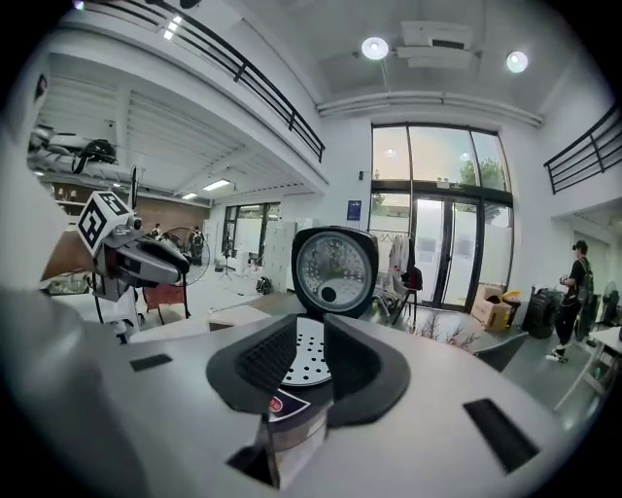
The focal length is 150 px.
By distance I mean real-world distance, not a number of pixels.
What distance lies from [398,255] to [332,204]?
183.1 cm

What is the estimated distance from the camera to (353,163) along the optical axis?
319.3 cm

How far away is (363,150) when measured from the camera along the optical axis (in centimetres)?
308.8

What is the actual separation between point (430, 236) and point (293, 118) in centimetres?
366.9

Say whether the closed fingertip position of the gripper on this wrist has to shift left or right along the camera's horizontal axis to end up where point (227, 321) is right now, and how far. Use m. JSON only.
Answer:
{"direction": "left", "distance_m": 0.337}

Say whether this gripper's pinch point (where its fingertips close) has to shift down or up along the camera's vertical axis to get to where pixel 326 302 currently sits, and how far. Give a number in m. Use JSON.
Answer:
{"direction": "down", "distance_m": 0.122}

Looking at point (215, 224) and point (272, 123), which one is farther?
point (215, 224)

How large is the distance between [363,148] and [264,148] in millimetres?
2518

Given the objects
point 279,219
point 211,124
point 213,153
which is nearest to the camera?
point 211,124

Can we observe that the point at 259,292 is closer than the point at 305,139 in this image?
No

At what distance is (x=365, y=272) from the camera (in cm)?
35.0

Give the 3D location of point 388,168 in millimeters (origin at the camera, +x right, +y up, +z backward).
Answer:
(1811, 1793, -3011)

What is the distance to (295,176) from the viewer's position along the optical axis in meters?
2.725

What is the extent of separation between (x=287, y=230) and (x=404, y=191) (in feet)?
9.357

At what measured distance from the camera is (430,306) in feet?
8.357

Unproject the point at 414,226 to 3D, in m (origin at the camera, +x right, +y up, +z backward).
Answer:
(2.206, 0.400, -2.760)

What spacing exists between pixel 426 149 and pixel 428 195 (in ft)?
4.009

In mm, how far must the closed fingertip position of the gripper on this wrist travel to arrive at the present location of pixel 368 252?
273

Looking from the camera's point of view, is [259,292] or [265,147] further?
[259,292]

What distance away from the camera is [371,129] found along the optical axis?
306.2 cm

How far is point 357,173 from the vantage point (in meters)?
3.149

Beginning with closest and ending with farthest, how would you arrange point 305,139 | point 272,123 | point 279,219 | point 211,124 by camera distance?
1. point 211,124
2. point 272,123
3. point 305,139
4. point 279,219

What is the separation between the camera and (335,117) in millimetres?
3376

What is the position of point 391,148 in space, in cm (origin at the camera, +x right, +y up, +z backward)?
(196.2, 237.4, -297.6)

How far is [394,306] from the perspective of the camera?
240.5 cm

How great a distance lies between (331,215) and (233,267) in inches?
151.21

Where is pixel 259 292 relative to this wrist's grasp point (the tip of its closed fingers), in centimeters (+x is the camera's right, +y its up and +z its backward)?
(-129.7, -112.9, -334.4)
